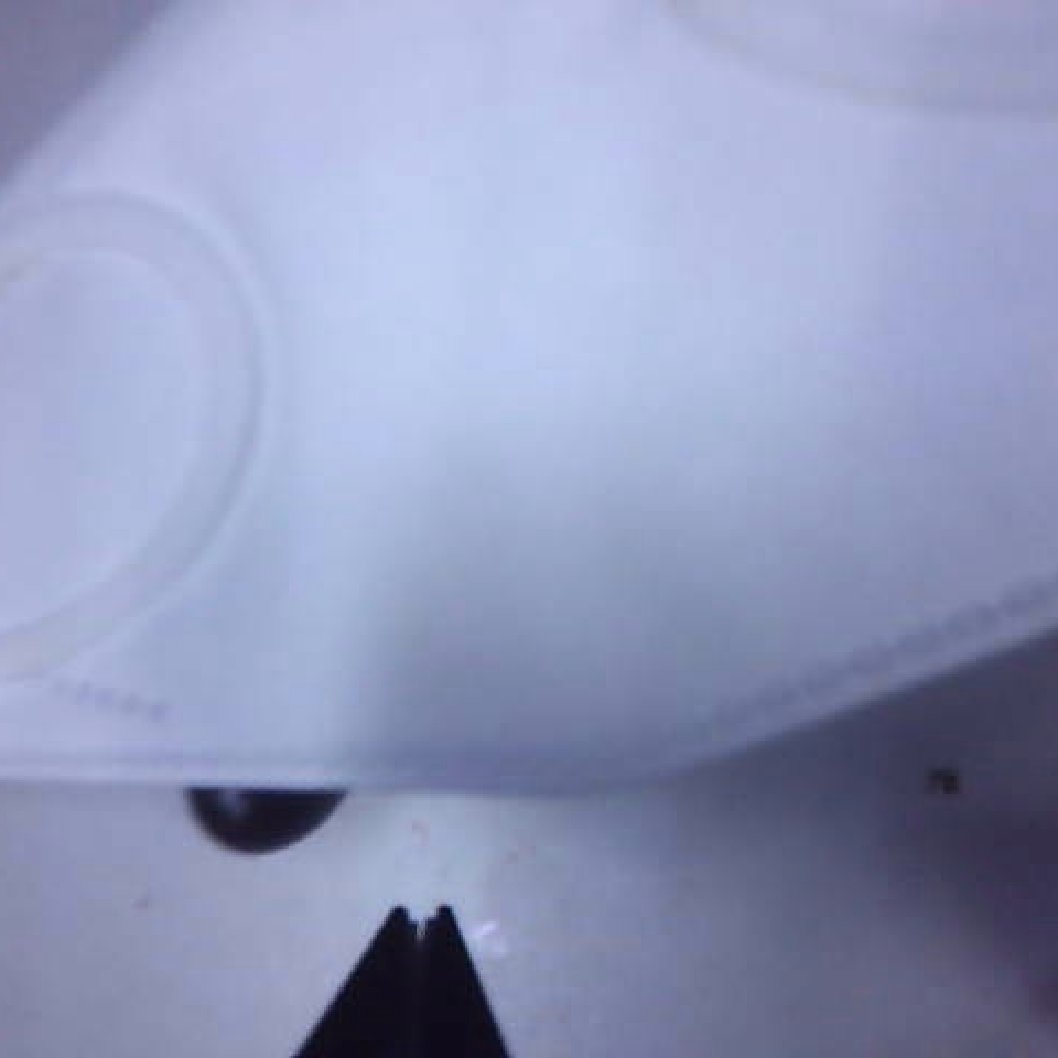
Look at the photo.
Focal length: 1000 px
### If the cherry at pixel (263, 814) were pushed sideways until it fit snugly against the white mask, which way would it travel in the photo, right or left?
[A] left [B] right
B

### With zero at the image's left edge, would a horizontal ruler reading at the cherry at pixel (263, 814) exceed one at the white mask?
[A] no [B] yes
A

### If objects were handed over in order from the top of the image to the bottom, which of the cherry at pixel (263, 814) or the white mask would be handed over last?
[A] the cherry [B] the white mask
A

